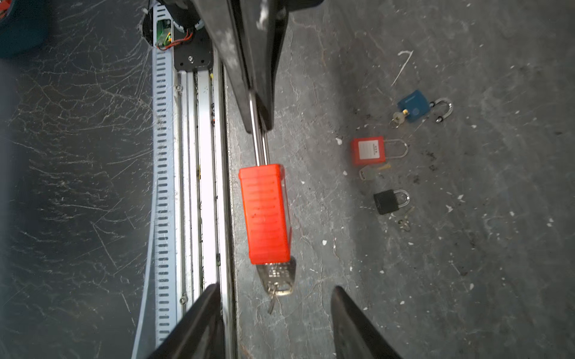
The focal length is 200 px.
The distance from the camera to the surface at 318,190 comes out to 340 mm.
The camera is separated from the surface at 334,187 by 338 mm.
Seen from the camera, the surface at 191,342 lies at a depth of 62 mm.
